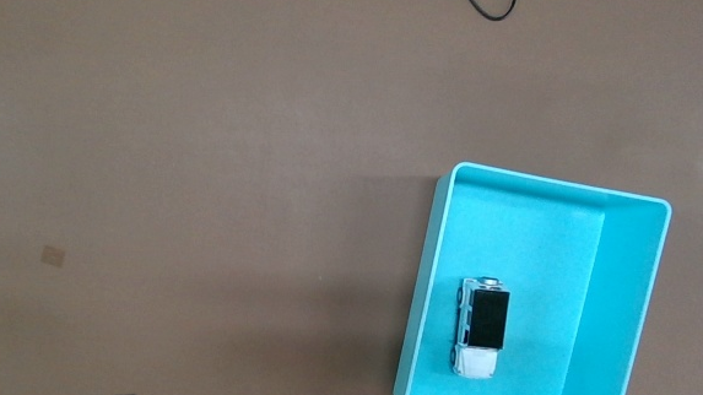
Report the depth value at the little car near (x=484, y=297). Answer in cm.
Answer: 55.1 centimeters
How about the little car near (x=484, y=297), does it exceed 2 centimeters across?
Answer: Yep
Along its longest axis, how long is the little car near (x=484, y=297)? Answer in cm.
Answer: 12.0 centimeters
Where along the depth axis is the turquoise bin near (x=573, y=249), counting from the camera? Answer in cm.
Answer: 59.1 centimeters
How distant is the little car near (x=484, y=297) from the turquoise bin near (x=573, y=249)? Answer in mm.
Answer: 145 millimeters
